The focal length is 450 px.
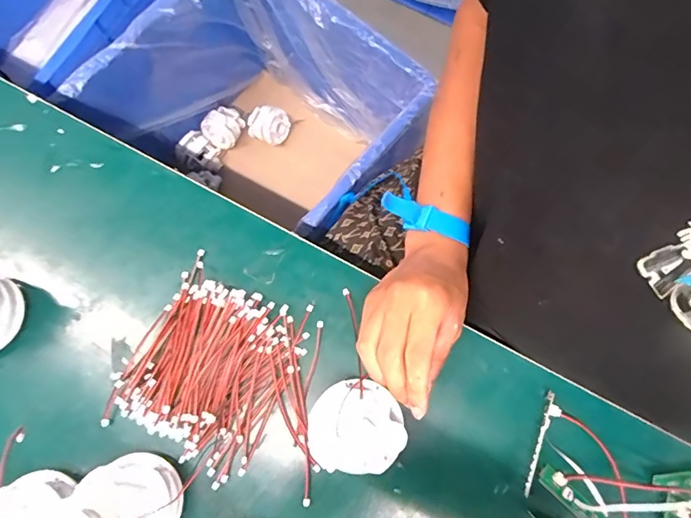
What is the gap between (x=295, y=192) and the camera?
93.5cm

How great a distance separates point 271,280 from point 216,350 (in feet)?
0.25

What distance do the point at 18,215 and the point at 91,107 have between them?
33.5 centimetres

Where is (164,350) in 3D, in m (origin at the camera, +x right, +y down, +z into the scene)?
(-0.148, 0.076, 0.378)

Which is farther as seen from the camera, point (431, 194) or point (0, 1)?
point (0, 1)

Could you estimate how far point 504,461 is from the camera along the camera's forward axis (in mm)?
363

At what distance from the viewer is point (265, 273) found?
1.329ft

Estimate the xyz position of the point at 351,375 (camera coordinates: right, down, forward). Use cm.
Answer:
(0.5, 9.9, 38.2)

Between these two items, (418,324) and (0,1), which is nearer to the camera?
(418,324)

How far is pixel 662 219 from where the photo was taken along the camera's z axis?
0.616 feet

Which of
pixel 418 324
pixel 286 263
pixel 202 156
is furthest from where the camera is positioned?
pixel 202 156

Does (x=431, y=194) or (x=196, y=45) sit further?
(x=196, y=45)

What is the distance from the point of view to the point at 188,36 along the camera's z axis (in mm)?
744

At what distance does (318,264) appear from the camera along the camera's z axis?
0.41 meters

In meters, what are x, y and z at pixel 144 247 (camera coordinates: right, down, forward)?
(-0.180, -0.010, 0.416)

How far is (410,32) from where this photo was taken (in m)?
1.38

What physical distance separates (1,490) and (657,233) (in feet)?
1.47

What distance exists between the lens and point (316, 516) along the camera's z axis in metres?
0.35

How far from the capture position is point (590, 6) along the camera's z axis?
0.20m

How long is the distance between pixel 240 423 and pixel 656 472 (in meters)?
0.34

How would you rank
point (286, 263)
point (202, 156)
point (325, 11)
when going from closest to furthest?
point (286, 263)
point (325, 11)
point (202, 156)

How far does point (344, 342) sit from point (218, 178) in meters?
0.61

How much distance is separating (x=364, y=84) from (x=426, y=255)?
1.621 ft
